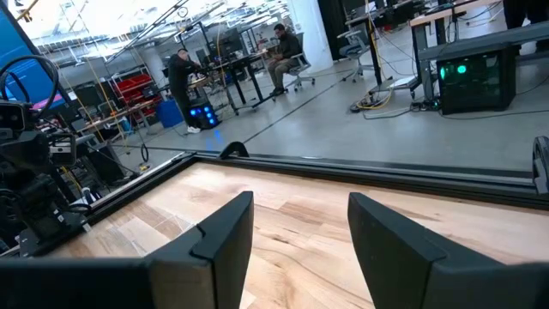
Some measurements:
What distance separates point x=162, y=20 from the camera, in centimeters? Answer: The depth is 486 cm.
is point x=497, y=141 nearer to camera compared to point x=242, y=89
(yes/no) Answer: Yes
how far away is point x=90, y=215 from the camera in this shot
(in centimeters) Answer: It's 67 cm away.
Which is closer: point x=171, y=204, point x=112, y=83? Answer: Point x=171, y=204 is nearer the lens.
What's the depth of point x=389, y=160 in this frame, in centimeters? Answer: Maybe 224 cm.
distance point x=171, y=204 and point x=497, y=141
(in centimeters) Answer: Around 229 cm, point to point.
